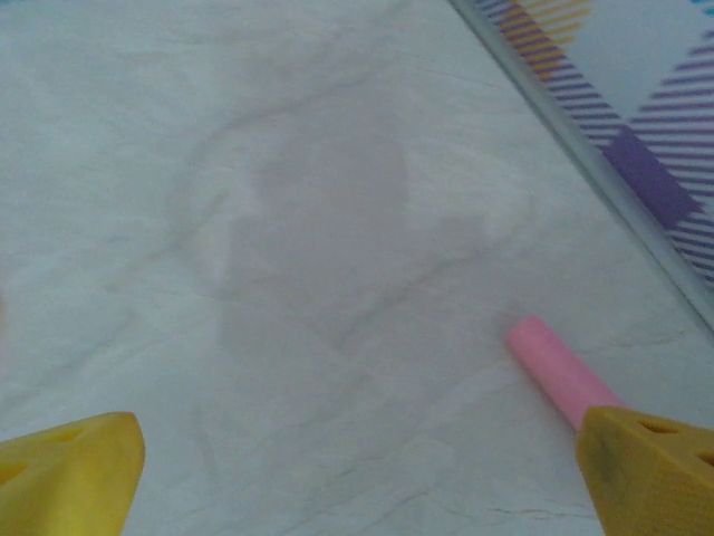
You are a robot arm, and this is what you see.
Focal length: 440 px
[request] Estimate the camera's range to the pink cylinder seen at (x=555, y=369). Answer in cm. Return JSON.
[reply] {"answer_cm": 22.8}
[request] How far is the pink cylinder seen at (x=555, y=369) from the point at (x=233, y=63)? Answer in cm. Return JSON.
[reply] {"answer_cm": 31.0}
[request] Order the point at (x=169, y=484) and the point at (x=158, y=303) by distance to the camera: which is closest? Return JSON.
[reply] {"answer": "point at (x=169, y=484)"}
